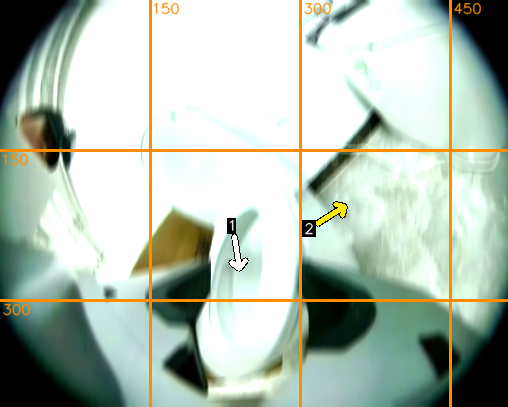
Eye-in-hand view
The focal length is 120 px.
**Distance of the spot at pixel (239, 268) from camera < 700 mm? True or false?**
true

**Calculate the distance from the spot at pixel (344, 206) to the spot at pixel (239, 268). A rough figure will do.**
486 mm

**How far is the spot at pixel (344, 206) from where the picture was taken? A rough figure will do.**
449 mm

